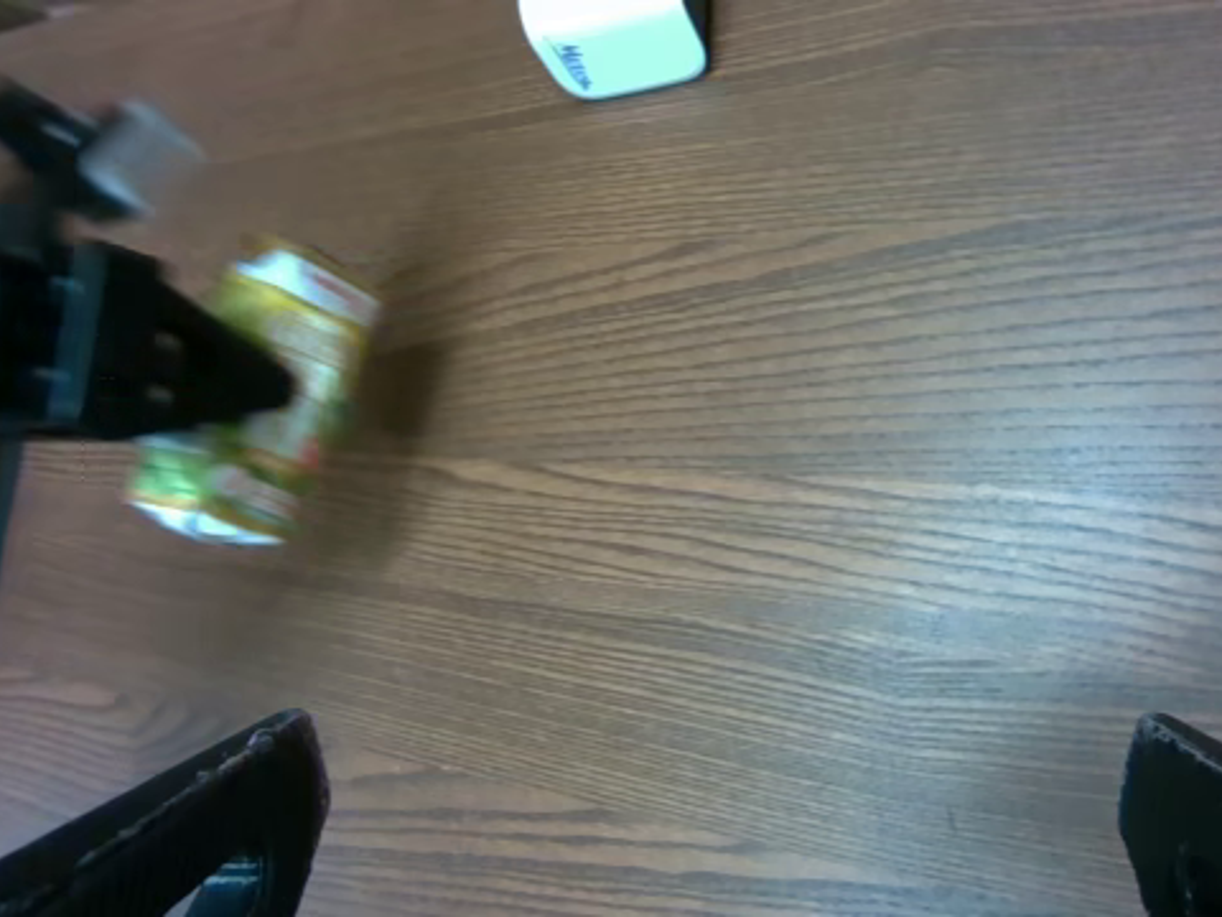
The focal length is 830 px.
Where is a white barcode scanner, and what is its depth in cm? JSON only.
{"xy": [614, 47], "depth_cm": 42.6}
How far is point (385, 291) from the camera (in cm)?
50.7
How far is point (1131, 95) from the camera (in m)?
0.358
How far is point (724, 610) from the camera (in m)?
0.386
